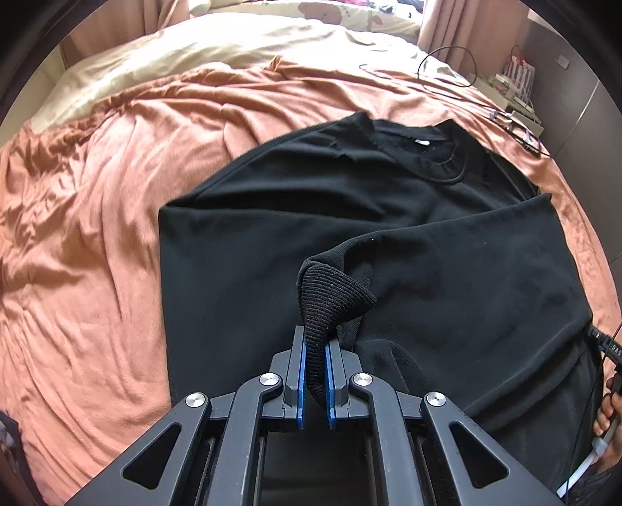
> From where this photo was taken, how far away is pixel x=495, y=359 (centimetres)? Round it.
16
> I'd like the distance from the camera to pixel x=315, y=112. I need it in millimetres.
258
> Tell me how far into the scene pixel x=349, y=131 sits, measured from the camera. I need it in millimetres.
230
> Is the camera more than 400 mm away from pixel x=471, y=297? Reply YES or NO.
NO
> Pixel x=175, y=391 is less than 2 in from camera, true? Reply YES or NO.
NO
